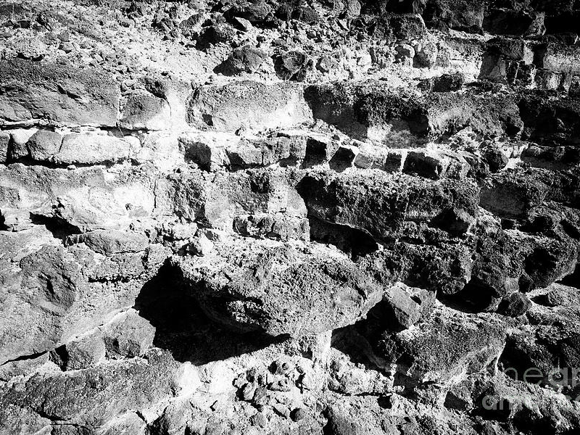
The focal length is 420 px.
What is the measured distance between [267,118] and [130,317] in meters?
1.06

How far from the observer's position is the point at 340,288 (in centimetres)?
179

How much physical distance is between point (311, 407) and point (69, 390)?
1051 mm

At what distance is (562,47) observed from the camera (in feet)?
7.90

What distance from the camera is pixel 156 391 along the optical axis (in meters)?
1.83

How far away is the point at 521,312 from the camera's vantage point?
7.36 feet

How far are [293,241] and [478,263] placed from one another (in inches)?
38.2

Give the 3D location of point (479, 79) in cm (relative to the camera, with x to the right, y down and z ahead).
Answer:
(104, -76, 231)

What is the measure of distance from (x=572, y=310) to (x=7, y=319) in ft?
8.86

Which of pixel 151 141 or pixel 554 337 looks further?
pixel 554 337

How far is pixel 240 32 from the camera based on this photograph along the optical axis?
1.95 meters

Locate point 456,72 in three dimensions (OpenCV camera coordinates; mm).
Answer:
(879, -763, 2232)

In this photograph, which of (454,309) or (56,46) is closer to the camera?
(56,46)

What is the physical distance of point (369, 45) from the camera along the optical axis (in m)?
2.10

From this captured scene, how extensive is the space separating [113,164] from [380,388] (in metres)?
1.62

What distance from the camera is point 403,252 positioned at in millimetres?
1996

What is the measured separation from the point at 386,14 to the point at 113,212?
1.63 m

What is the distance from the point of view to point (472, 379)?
2.18 metres

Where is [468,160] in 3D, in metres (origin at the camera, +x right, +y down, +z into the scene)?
(0.90, -0.29, 2.12)

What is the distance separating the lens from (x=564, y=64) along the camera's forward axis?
95.4 inches

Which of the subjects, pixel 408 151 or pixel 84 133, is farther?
pixel 408 151
